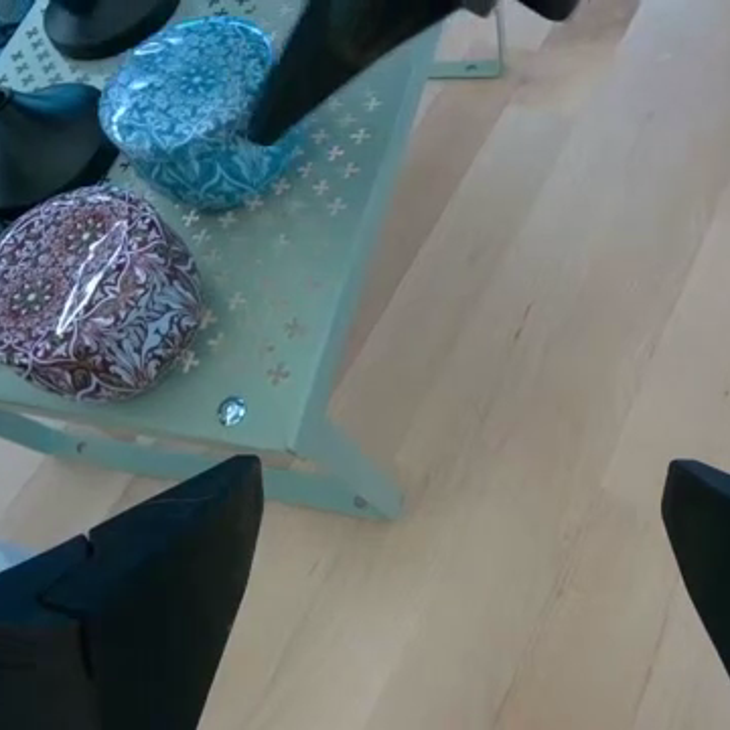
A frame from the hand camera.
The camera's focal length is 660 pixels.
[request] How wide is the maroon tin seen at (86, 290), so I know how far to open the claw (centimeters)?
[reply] Somewhere near 6.5 centimeters.
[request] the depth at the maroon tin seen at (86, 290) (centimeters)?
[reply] The depth is 17.9 centimeters.
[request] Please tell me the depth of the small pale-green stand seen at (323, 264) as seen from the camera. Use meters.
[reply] 0.218 meters.
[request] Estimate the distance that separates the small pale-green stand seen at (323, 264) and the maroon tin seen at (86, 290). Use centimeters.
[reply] Around 7.3 centimeters.
